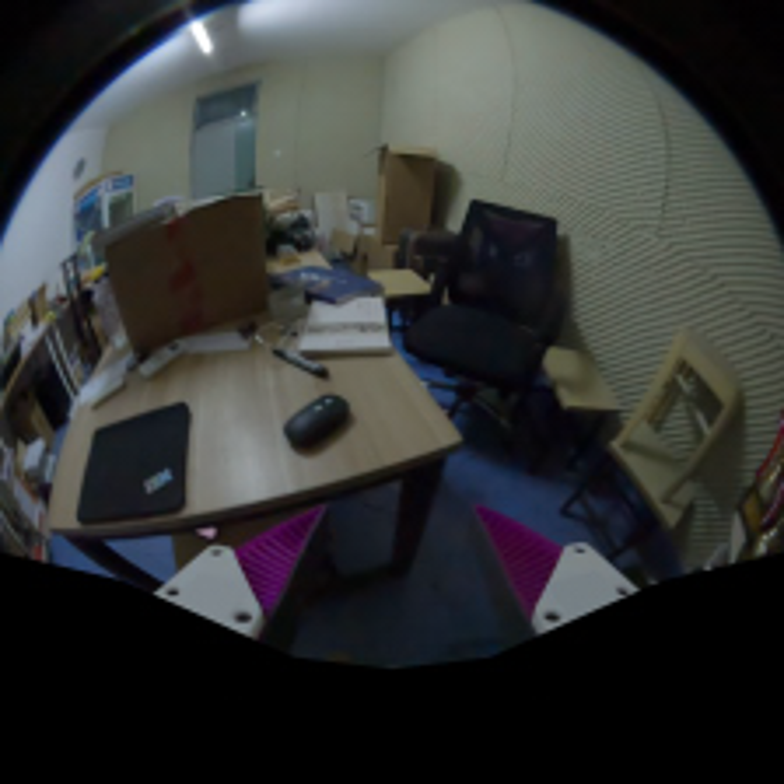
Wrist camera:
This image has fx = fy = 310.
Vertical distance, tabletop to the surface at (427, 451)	0.0 cm
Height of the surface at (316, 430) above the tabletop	2.0 cm
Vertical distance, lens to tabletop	32.3 cm
